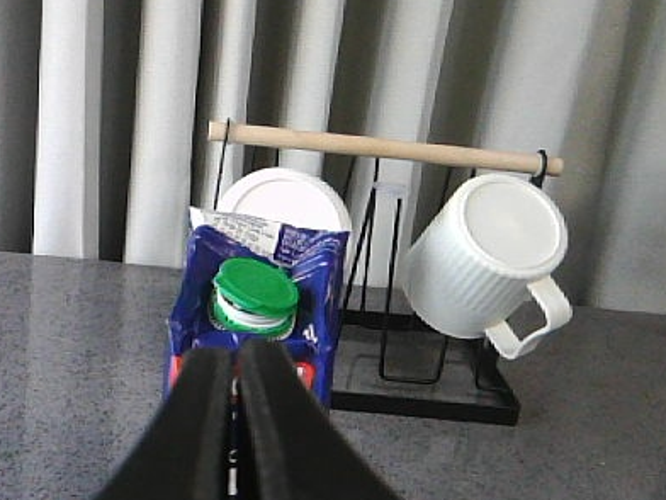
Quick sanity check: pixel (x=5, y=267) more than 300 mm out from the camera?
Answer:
Yes.
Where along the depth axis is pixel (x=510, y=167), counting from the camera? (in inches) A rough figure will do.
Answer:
Approximately 23 in.
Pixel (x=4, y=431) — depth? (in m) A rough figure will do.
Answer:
Approximately 0.50 m.
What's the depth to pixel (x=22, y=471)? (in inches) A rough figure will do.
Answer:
Approximately 19 in.
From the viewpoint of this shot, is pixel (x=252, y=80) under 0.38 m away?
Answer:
No.
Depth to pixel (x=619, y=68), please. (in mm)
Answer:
Approximately 734 mm.
